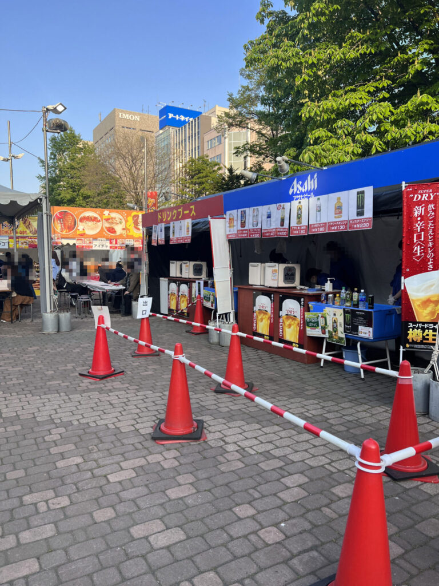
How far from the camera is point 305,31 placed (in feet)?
42.0

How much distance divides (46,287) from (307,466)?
849cm

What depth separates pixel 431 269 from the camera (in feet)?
16.9

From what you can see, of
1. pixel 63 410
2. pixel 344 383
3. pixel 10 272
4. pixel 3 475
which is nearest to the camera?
pixel 3 475

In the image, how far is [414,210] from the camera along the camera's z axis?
17.4ft

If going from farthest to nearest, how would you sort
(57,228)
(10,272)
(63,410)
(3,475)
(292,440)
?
(57,228), (10,272), (63,410), (292,440), (3,475)

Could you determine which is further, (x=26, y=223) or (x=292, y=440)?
(x=26, y=223)

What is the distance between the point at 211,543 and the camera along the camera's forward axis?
9.13ft

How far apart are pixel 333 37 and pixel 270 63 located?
2590 mm

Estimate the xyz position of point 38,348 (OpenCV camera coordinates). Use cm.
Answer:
(-380, 116, 884)

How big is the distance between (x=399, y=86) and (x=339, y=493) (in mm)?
13502

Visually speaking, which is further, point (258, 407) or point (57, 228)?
point (57, 228)

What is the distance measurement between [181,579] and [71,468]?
5.78ft

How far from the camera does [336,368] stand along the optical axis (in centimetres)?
726

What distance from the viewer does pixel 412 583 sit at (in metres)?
2.43

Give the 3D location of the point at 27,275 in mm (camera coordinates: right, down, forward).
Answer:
(-5732, -520, 12531)

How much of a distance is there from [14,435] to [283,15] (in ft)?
55.3

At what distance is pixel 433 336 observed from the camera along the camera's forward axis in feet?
16.7

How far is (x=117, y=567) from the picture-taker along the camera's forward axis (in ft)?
8.43

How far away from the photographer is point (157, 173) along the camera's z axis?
137 feet

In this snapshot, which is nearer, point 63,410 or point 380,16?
point 63,410

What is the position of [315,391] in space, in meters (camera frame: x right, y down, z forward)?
(1.37, 1.40, 6.02)

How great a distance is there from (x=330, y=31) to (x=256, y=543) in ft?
50.1
